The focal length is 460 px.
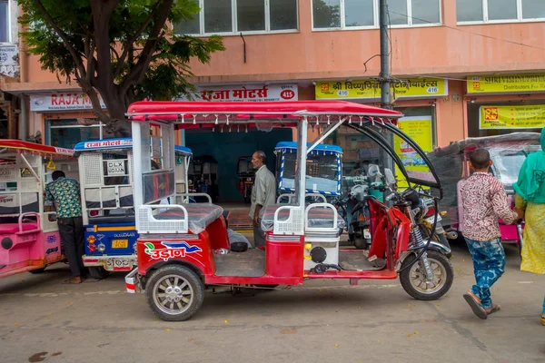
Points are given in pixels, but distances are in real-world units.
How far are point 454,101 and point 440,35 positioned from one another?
1786 mm

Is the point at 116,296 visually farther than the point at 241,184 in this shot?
No

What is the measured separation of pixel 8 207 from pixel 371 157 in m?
8.78

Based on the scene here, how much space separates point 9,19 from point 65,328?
10.8 meters

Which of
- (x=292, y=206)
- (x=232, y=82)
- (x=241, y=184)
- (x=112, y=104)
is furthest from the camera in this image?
(x=241, y=184)

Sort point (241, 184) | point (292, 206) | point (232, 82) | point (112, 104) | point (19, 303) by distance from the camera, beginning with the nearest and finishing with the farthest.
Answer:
point (292, 206) < point (19, 303) < point (112, 104) < point (232, 82) < point (241, 184)

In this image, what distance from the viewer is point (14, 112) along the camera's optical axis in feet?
41.3

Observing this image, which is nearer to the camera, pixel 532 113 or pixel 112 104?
pixel 112 104

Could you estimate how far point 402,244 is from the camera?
5.14 m

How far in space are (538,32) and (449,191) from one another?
6745 millimetres

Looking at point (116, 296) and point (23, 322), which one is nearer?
point (23, 322)

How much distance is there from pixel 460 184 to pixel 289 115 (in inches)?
82.9

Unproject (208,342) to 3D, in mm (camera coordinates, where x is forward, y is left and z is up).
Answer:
(4465, 620, -1560)

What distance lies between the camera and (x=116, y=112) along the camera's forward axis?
27.6 feet

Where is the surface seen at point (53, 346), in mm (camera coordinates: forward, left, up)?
(4492, 2135, -1605)

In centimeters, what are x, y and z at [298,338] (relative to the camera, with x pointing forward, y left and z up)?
(450, -25, -154)

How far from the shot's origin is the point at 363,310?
17.5ft

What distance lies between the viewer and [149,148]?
554 cm

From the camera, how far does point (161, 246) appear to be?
5.02 metres

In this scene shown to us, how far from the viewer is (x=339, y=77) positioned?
1183 cm

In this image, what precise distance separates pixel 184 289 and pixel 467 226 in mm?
3094

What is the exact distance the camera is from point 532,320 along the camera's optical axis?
15.9ft

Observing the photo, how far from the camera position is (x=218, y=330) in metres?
4.79
